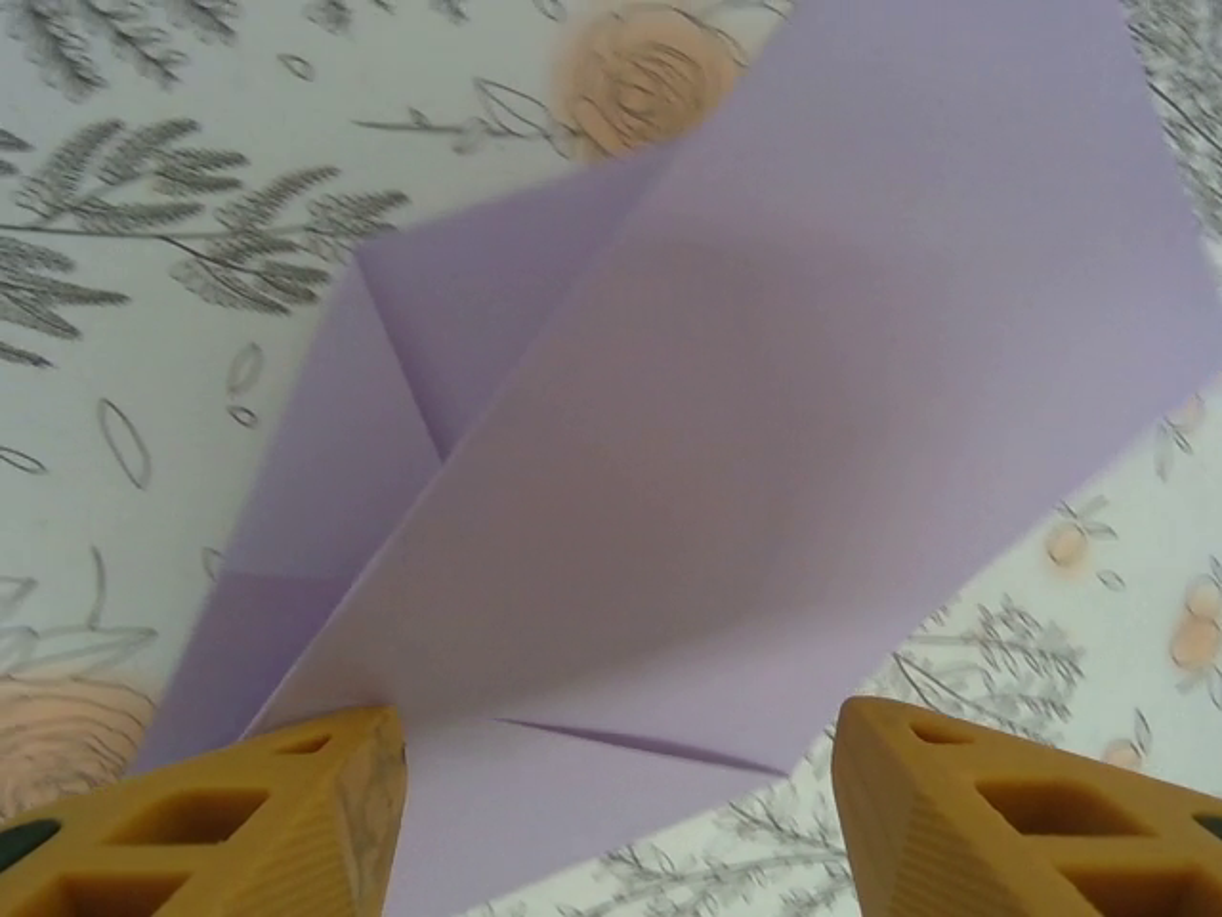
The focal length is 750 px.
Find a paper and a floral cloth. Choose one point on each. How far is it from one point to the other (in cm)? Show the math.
Paper: at (892, 300), depth ~ 11.7 cm
Floral cloth: at (201, 151), depth ~ 10.5 cm
Gap across the image ~ 10.3 cm
Depth gap = 11.7 - 10.5 = 1.2 cm
Distance = sqrt(gap across the image**2 + depth gap**2) = sqrt(10.3**2 + 1.2**2) = 10.4 cm
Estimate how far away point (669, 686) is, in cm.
12.4
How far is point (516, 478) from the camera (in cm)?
10.8
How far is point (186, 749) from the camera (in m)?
0.12
